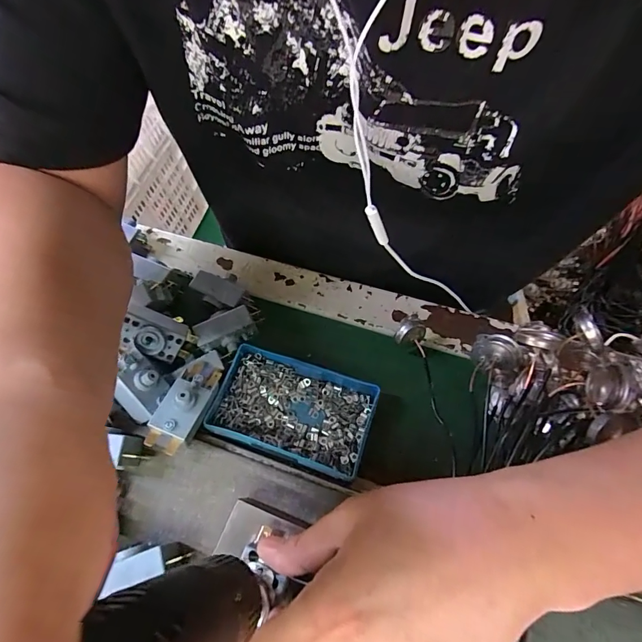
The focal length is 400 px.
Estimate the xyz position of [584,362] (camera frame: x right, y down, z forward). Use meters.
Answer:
(0.174, 0.027, 0.267)

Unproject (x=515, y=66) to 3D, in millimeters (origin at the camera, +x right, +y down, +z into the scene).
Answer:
(89, -116, 184)

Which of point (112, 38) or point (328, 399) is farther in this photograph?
point (328, 399)

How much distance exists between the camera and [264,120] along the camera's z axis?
248 mm

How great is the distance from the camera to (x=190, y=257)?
1.251ft

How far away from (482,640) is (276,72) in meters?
0.275

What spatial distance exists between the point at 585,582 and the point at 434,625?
0.058 meters

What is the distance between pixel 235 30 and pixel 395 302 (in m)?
0.222

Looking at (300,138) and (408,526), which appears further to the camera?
(300,138)

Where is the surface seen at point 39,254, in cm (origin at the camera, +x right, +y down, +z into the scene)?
(-11.7, -2.8, 16.8)

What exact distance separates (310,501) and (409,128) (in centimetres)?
23.5

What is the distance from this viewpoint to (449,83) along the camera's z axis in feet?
0.638

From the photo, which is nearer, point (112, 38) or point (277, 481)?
point (112, 38)

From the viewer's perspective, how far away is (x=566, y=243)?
9.55 inches

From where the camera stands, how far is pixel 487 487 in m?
0.166

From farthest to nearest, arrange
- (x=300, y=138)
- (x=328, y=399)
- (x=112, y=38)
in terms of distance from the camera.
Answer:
(x=328, y=399) > (x=300, y=138) > (x=112, y=38)

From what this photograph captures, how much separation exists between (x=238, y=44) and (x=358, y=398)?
0.241 m

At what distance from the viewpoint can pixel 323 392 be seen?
1.045 ft

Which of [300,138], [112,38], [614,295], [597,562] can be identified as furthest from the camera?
[614,295]

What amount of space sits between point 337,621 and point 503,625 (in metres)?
0.062

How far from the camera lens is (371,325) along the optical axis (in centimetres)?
34.3

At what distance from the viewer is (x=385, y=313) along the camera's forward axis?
0.345 m

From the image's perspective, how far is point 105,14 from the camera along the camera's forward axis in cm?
19.6
